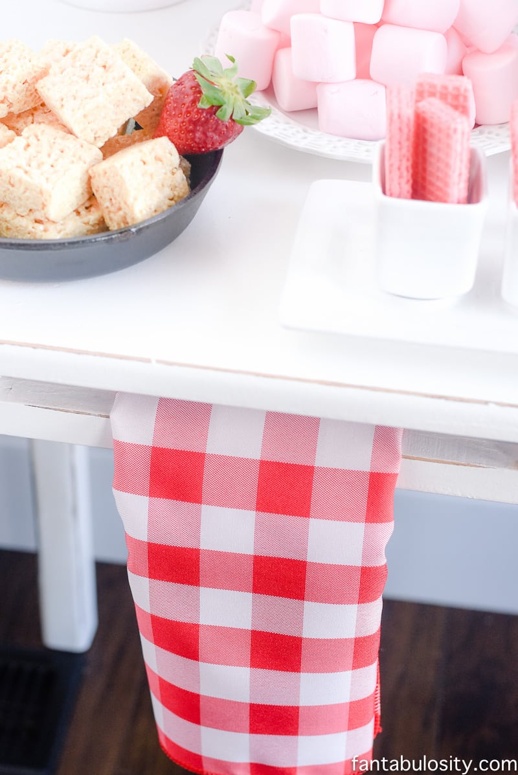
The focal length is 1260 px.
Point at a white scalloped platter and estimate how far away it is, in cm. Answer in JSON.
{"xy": [332, 144], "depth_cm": 75.7}
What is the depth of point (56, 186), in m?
0.638
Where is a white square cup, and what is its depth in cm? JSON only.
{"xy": [428, 237], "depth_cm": 60.1}
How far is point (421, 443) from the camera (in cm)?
66.6
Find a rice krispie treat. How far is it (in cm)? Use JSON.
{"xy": [93, 90], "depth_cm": 66.8}
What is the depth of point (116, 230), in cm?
64.3
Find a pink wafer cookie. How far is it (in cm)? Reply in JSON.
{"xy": [399, 142], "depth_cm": 59.7}
